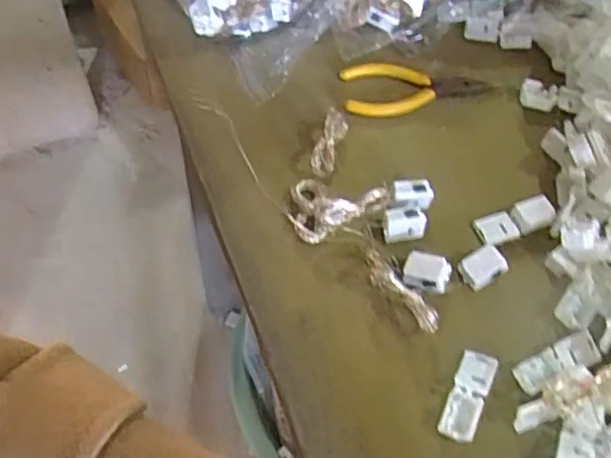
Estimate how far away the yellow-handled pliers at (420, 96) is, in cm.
49.2
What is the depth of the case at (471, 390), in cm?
36.1
